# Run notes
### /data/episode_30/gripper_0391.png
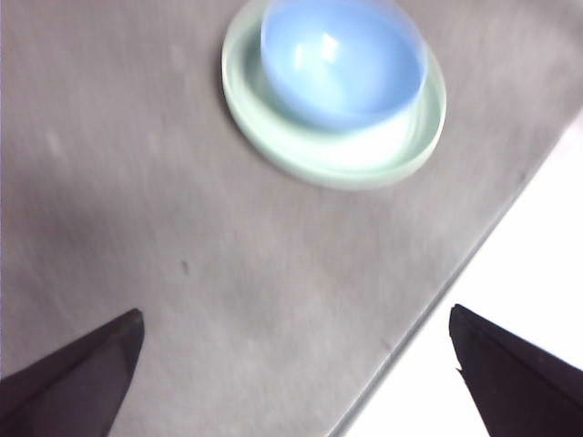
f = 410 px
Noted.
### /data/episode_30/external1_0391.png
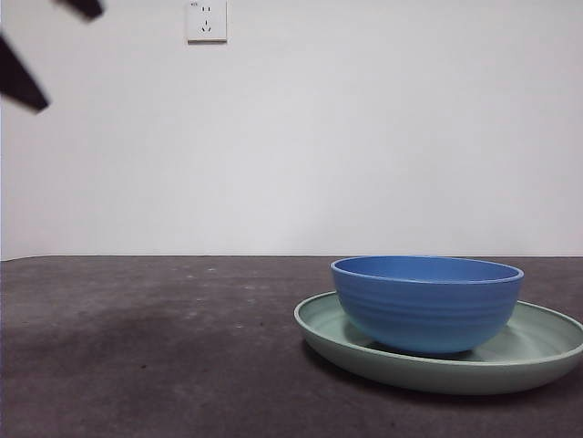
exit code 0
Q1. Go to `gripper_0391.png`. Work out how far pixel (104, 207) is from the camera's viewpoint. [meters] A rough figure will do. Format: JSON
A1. {"estimate_m": 0.29}

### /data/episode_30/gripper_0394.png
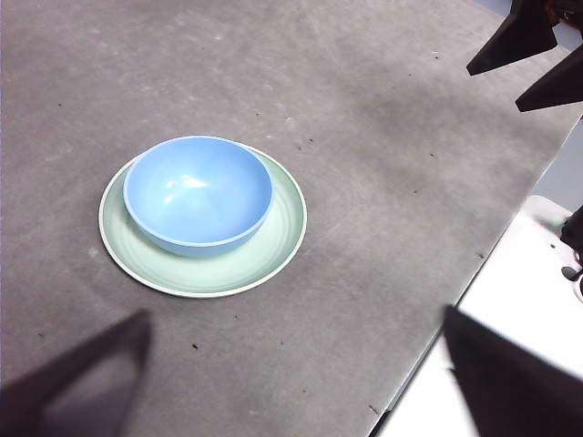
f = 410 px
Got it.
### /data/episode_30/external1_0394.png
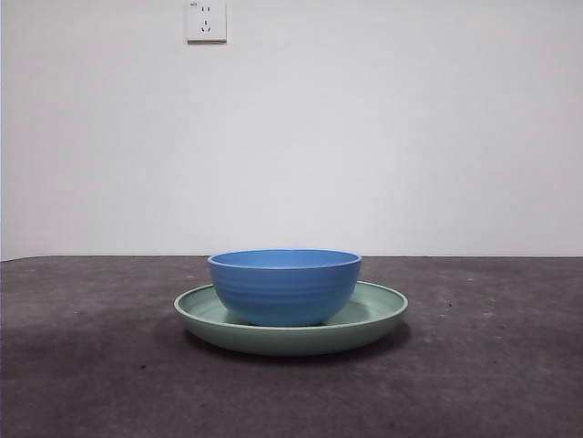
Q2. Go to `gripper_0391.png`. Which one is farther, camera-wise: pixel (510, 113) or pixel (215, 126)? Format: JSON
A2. {"estimate": "pixel (510, 113)"}

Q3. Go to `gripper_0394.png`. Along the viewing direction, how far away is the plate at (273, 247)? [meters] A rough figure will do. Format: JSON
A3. {"estimate_m": 0.42}

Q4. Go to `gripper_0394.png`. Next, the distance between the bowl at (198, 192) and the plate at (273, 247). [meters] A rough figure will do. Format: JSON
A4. {"estimate_m": 0.10}

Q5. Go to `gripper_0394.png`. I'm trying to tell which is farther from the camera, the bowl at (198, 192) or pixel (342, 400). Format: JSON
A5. {"estimate": "bowl at (198, 192)"}

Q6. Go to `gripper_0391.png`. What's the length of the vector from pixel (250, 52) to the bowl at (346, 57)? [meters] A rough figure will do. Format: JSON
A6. {"estimate_m": 0.09}

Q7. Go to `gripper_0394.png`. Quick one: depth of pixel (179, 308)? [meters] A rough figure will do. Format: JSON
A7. {"estimate_m": 0.37}

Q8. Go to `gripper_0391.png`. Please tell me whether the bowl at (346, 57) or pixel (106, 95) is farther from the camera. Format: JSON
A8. {"estimate": "bowl at (346, 57)"}

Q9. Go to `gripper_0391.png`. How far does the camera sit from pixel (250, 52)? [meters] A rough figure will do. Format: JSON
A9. {"estimate_m": 0.36}

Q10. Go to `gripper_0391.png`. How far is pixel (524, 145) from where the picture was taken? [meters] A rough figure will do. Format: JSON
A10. {"estimate_m": 0.41}

